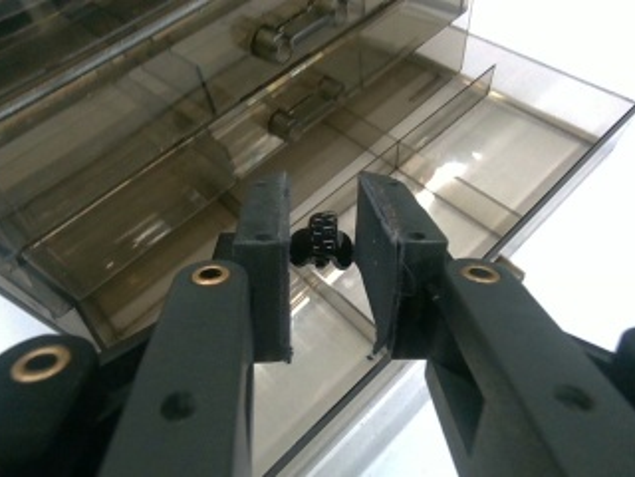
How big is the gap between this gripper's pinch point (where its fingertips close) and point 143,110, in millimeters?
63

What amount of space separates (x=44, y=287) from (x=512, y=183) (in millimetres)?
191

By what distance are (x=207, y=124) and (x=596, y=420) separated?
0.415 ft

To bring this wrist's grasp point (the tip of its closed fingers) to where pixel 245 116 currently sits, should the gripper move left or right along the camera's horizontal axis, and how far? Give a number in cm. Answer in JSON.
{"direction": "left", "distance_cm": 2.6}

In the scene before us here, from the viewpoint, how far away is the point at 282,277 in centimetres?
8.4

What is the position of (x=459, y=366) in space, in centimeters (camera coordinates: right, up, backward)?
(2.5, -2.3, -7.8)

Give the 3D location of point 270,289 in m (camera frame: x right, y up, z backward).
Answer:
(-0.009, -0.010, -0.084)

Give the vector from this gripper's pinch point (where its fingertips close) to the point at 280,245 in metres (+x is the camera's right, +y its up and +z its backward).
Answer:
(-0.007, -0.006, 0.025)

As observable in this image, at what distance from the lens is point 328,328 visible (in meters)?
0.17

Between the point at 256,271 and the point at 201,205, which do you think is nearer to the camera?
the point at 256,271

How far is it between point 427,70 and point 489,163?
74 millimetres

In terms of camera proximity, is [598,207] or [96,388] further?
[598,207]

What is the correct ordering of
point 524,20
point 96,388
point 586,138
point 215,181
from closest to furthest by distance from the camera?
point 96,388 < point 215,181 < point 586,138 < point 524,20

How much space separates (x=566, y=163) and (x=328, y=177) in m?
0.11

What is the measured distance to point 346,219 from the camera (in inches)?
7.68

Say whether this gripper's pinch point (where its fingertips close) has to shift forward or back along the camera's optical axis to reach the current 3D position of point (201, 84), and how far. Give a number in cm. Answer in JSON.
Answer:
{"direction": "forward", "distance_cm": 2.4}

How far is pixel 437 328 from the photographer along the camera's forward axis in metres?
0.08

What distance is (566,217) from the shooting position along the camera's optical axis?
187 millimetres

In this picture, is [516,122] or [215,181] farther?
[516,122]

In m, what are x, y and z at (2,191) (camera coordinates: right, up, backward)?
(-0.082, 0.012, -0.108)

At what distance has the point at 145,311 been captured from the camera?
0.18m

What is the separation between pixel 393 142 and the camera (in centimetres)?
22.0

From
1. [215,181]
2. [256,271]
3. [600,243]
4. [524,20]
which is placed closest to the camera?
[256,271]

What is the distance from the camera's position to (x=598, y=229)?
183 mm

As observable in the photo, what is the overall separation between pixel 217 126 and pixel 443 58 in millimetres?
153

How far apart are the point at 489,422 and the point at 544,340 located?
0.01m

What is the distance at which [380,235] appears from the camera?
0.10 meters
